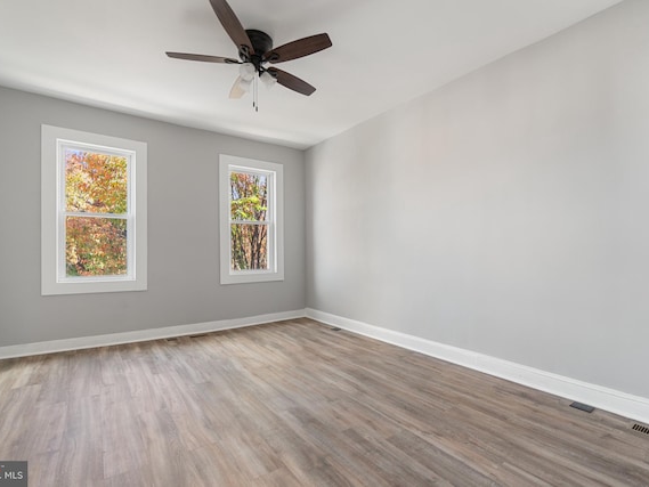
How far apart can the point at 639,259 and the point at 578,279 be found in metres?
0.37

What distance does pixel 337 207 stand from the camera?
16.5 feet

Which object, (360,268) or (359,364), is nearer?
(359,364)

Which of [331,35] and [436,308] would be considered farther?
[436,308]

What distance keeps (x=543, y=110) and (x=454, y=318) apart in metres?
2.00

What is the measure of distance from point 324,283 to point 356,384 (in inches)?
98.9

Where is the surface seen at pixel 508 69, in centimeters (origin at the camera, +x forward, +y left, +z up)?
(299, -160, 153)

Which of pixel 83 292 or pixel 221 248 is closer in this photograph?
pixel 83 292

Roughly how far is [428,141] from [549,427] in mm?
2740

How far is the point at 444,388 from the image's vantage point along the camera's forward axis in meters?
2.79

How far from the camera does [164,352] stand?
12.1ft

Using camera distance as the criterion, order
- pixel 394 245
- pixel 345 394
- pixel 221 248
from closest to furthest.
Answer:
pixel 345 394 → pixel 394 245 → pixel 221 248

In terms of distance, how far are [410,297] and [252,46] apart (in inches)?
115

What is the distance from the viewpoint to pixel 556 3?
2373 millimetres

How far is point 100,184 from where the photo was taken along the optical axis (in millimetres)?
4024

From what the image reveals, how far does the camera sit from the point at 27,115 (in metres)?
3.54

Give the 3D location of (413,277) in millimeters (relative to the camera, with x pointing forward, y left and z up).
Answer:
(3852, -1006, -389)

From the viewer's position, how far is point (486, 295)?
3159mm

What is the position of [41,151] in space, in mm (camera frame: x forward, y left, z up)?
(3592, 3113, 1016)

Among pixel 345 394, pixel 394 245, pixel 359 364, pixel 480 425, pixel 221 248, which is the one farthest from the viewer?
pixel 221 248

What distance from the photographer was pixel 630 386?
2344 mm

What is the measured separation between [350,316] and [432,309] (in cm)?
141

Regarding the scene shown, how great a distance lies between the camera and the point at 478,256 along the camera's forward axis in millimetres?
3228
